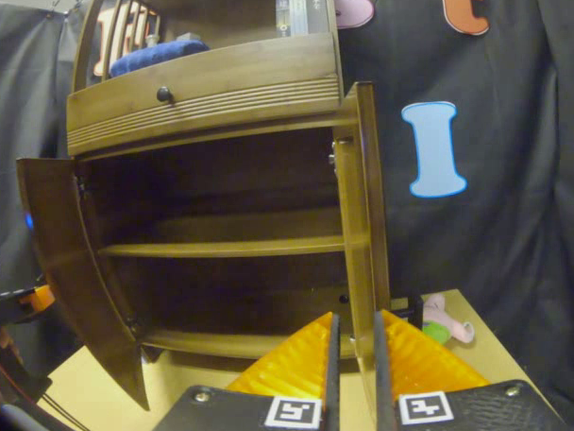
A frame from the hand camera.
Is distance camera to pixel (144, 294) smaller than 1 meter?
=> Yes
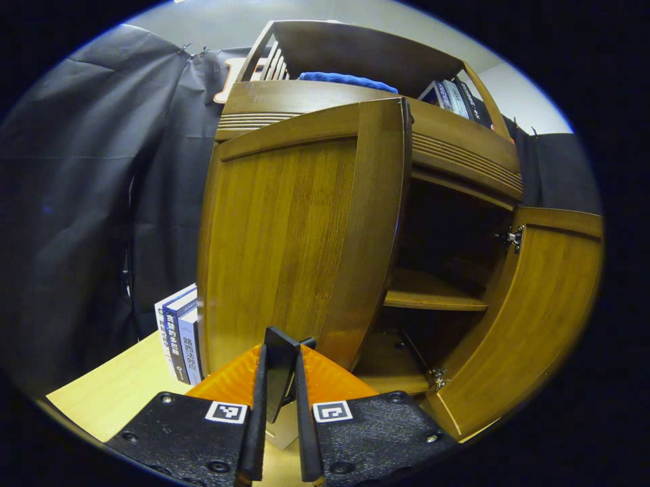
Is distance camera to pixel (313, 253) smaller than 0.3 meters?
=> Yes
